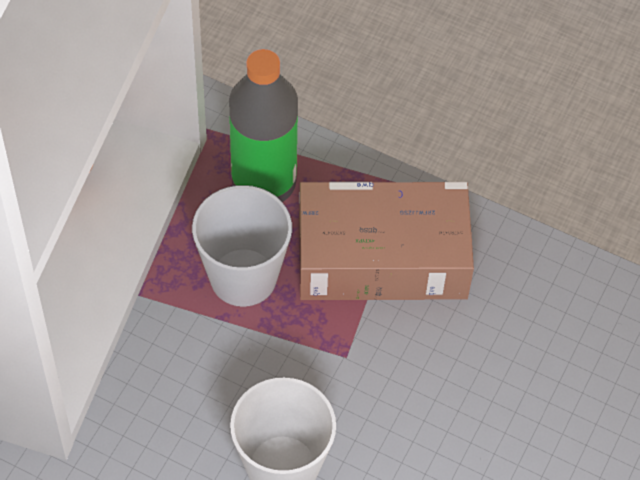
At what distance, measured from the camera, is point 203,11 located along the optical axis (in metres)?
2.866

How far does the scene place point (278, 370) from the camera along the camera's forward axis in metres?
1.640

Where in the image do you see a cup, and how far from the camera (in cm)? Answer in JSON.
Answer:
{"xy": [283, 430], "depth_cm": 159.4}

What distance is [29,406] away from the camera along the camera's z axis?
59.38 inches

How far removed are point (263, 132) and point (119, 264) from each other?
0.192m

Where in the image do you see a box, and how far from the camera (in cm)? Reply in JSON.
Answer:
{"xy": [385, 241], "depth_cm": 164.4}

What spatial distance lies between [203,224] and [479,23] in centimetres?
132.9

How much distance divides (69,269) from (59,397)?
7.78 inches

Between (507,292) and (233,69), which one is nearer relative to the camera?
(507,292)

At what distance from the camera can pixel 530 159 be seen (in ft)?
8.964

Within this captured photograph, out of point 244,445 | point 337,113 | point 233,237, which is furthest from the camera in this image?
point 337,113

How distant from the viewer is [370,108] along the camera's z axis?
9.103ft

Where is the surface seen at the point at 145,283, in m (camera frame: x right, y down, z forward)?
(-0.167, 0.042, 1.684)

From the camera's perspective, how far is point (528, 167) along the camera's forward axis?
8.939 ft

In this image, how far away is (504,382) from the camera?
163.9 centimetres

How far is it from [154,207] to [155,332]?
12.9 cm

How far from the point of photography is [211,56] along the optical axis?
2819 mm

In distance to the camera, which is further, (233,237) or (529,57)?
(529,57)

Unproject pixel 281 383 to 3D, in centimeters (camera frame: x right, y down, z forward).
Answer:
(-3.4, 12.5, 153.7)
